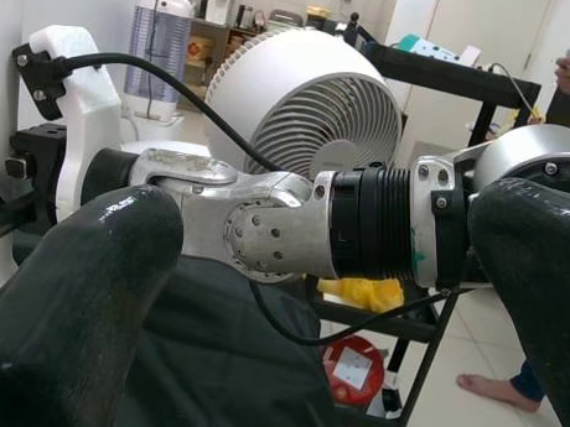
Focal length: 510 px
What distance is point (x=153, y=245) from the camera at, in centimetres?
Point (x=153, y=245) sits about 8.2cm away.
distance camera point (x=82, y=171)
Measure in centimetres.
Close to 24.0cm.
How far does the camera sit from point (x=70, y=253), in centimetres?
I'd estimate 6.9cm.
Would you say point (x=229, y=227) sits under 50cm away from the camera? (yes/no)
Yes.
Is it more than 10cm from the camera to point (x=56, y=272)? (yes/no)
No.
